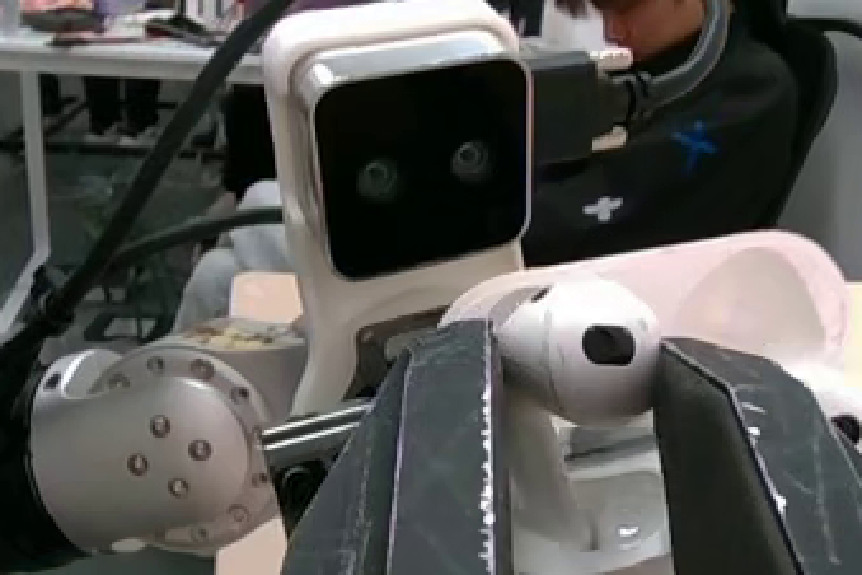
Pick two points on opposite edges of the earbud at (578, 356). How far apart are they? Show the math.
Physical size ~ 1.5 cm
Endpoints: (578, 281), (578, 423)
Size in pixels = 423 - 281 = 142 px
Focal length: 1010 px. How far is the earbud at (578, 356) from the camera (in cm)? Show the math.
Depth = focal length * physical size / size in pixels = 1010 * 1.5 / 142 = 10.7 cm
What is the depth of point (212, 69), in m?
0.227
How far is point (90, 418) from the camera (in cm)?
25.6
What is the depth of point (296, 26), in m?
0.183
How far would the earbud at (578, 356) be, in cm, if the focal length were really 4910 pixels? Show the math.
Depth = focal length * physical size / size in pixels = 4910 * 1.5 / 142 = 51.9 cm
